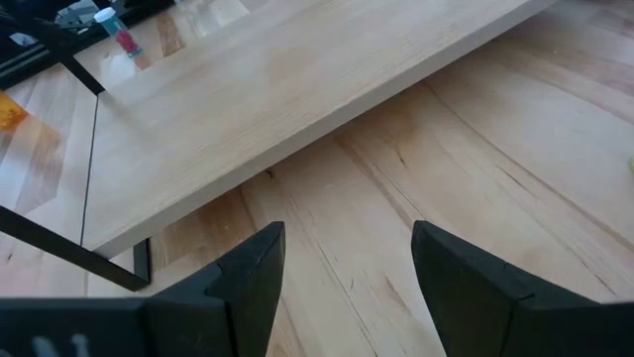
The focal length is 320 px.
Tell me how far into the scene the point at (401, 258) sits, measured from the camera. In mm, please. 168 mm
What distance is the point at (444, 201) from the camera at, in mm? 181 mm
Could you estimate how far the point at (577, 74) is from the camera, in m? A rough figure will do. 0.21 m
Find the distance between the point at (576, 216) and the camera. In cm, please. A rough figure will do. 15 cm
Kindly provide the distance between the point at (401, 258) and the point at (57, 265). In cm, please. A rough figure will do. 26 cm
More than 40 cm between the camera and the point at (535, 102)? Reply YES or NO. NO
